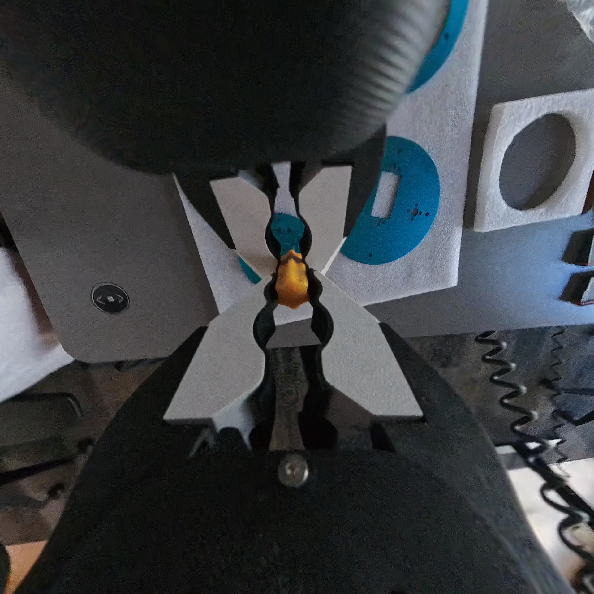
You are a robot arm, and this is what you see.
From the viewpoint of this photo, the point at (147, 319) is 0.27 m away.
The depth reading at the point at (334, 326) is 0.09 m.
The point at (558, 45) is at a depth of 0.22 m.
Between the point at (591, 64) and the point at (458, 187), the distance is 0.15 m.
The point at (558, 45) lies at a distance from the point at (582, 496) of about 3.36 m.
